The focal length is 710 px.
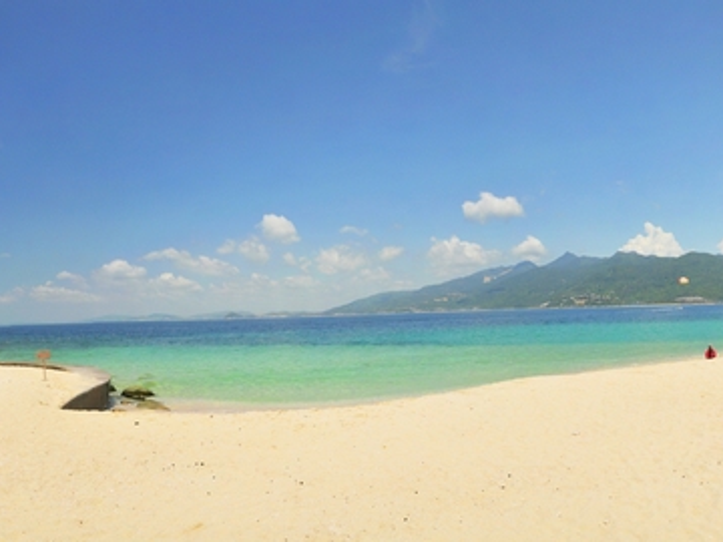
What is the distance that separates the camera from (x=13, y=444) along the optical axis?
13.2 meters

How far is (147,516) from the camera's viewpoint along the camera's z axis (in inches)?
344

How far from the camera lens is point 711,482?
7.88 meters

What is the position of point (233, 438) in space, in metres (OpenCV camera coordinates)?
(-2.03, 2.99, 13.41)

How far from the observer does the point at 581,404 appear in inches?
570

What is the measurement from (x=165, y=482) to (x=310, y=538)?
3.48 m

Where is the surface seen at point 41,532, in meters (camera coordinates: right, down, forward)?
(-3.20, 2.77, 8.39)

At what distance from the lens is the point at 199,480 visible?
10.3 m

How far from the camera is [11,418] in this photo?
16.0 m

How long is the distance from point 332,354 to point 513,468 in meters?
34.6

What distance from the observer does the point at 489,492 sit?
859 centimetres

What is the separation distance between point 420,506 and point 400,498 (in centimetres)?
47

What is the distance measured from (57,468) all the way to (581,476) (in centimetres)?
753

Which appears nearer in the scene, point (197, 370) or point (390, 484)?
point (390, 484)

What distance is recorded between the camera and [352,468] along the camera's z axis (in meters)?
10.4

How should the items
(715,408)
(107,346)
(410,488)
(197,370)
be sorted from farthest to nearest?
(107,346) > (197,370) > (715,408) > (410,488)

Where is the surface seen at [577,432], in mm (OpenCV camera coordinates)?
(3806, 2776, 11648)

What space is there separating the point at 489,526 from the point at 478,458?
3.14 meters

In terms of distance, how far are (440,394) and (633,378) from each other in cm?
536

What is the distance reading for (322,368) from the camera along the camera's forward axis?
108 feet

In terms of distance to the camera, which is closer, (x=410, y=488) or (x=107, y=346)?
(x=410, y=488)

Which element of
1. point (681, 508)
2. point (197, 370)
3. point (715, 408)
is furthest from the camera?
point (197, 370)
